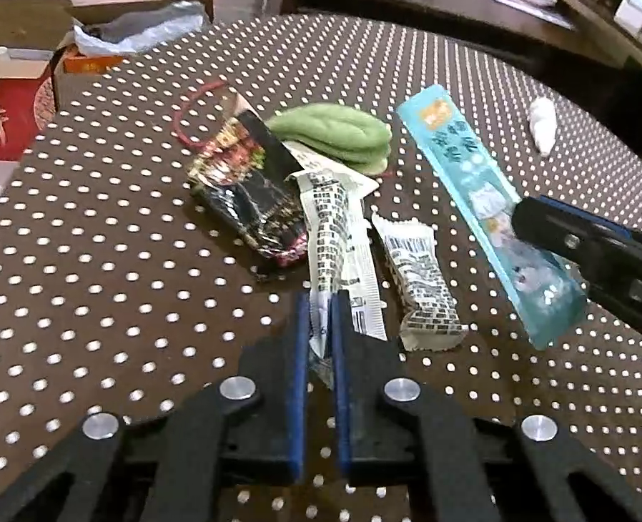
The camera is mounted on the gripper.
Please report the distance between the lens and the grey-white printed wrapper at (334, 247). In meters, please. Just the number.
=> 0.140
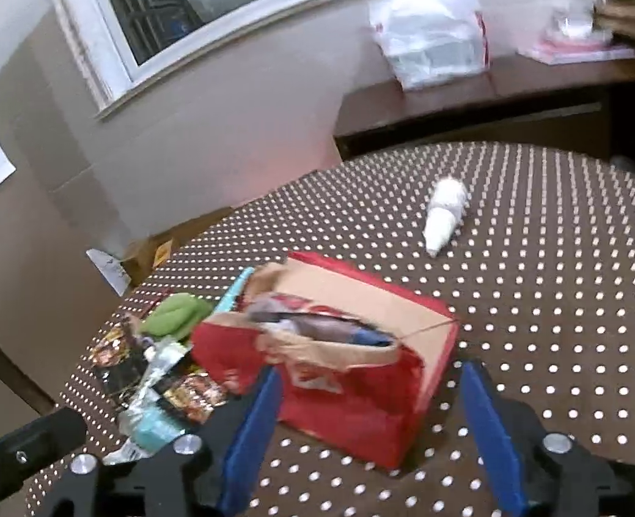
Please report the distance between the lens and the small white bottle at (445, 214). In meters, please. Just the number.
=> 0.238
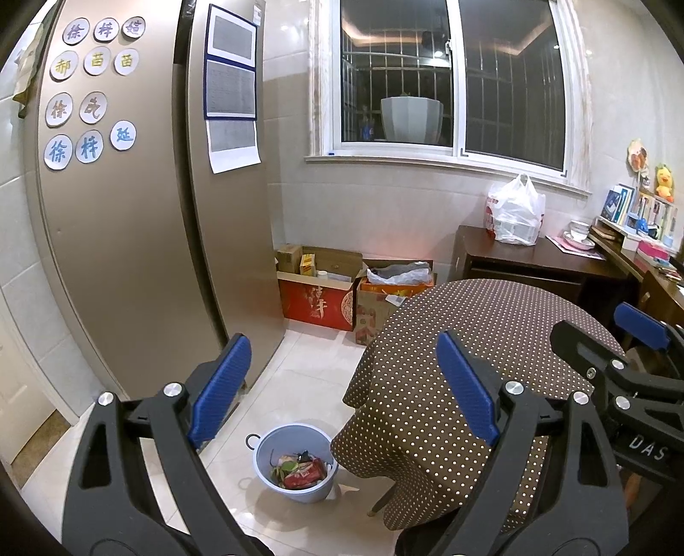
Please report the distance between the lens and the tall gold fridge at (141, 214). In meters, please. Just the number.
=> 0.510
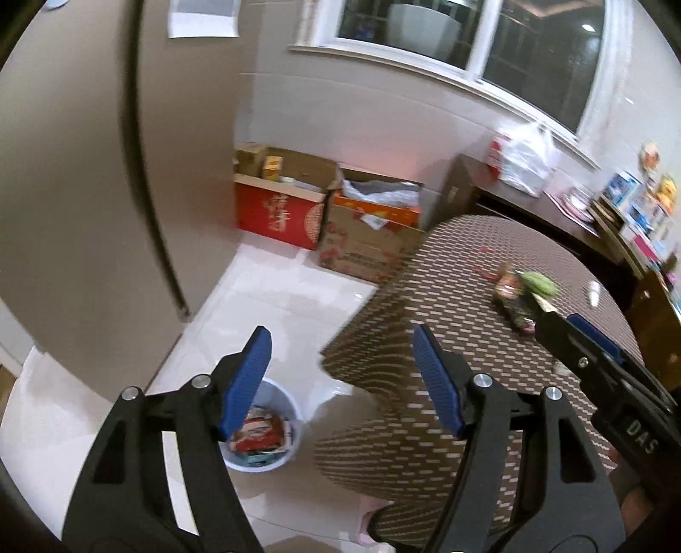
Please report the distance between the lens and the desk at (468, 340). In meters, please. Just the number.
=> 0.219
